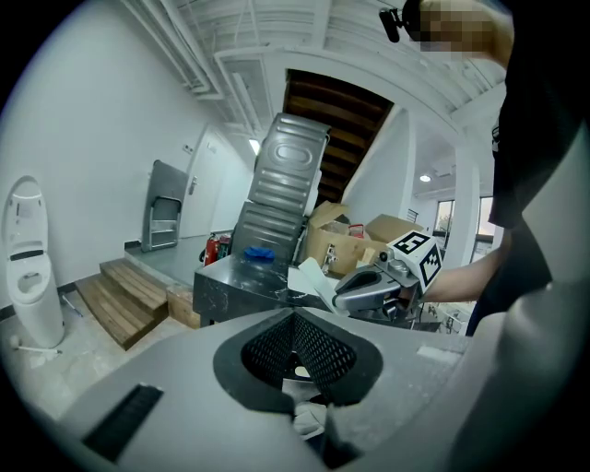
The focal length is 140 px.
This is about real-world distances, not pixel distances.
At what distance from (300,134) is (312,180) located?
426 millimetres

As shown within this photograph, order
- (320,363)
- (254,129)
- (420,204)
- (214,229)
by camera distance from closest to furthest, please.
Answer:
1. (320,363)
2. (254,129)
3. (214,229)
4. (420,204)

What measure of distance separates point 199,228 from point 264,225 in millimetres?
2349

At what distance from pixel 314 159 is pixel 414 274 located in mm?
1117

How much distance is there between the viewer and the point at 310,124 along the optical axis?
1.011 m

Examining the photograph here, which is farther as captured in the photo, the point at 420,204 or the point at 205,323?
the point at 420,204

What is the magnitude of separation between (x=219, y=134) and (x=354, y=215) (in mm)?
2976

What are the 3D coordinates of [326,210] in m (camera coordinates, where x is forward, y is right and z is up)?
(1.111, 0.265, 0.212)

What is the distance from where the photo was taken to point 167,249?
5.150ft

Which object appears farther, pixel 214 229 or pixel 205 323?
pixel 214 229

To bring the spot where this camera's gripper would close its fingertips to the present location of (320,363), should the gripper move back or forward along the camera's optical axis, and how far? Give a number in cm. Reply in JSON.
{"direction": "back", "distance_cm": 4.1}

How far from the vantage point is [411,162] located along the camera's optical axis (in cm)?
100.2

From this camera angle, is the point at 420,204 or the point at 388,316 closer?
the point at 388,316

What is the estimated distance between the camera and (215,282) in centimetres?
36.3

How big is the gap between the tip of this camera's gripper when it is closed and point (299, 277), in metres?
0.524

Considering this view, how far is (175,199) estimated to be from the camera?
1.569 metres

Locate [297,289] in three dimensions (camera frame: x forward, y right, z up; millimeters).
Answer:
(481, 10, -189)

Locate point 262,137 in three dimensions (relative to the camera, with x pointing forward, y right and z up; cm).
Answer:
(253.6, -67.7, 208.5)

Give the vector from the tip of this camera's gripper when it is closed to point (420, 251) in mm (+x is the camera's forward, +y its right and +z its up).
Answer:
(58, 183, 31)

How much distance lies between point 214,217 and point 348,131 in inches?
127.90

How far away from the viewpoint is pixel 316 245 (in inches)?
35.68

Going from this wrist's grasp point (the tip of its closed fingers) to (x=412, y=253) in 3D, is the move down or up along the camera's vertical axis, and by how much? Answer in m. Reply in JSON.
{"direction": "up", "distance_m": 0.026}

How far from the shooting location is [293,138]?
3.352ft

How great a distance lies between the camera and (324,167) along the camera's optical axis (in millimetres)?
2171

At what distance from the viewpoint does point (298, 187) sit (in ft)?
3.501

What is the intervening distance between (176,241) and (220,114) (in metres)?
2.449

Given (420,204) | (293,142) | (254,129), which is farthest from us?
(420,204)
